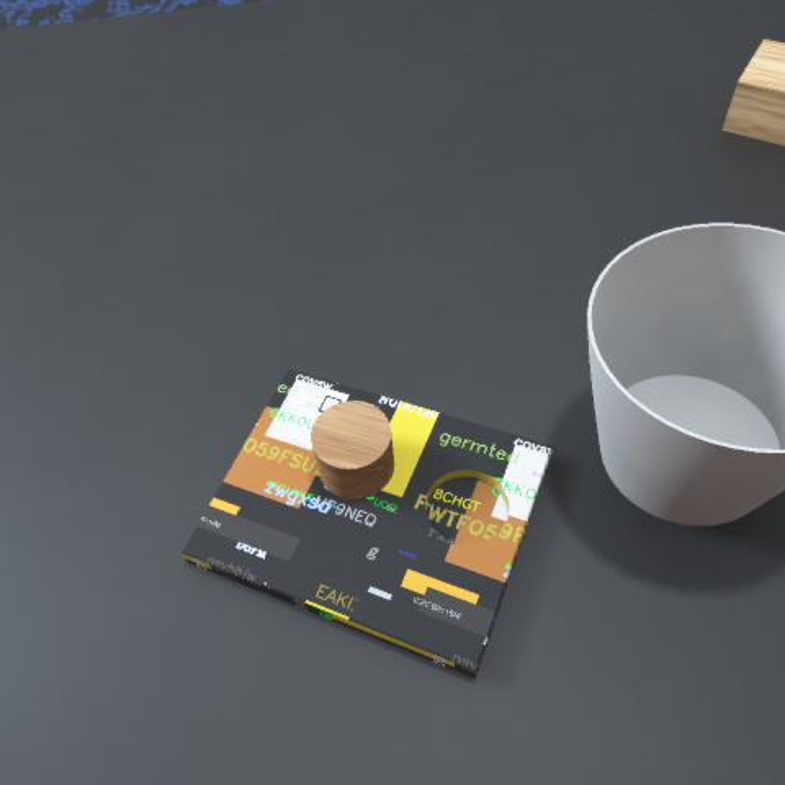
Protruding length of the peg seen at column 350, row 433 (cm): 2
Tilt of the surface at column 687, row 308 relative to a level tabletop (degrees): 78
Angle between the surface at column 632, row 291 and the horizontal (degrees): 79
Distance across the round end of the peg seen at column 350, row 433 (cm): 3
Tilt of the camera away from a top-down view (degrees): 36
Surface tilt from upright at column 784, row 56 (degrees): 90
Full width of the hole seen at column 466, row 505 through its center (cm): 3
